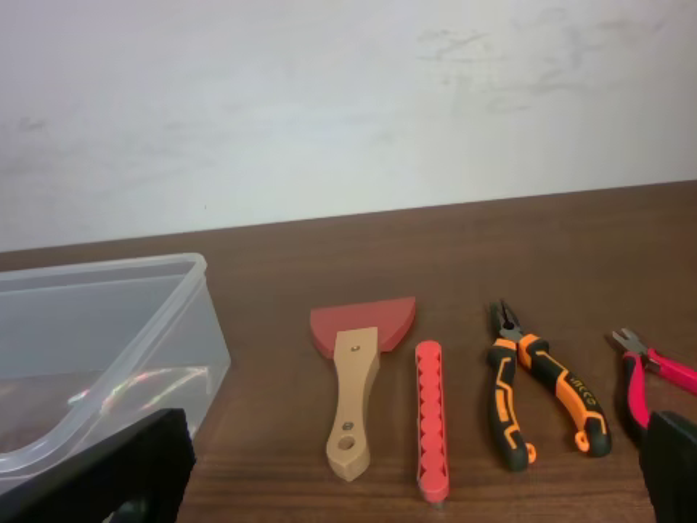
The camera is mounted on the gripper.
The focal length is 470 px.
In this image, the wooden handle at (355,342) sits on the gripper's left.
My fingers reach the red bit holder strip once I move 0 in to the right, 6 in down and 6 in forward.
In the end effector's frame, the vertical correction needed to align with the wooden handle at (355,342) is 6 in down.
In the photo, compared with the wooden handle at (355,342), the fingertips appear lower.
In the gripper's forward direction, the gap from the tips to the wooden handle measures 9 in.
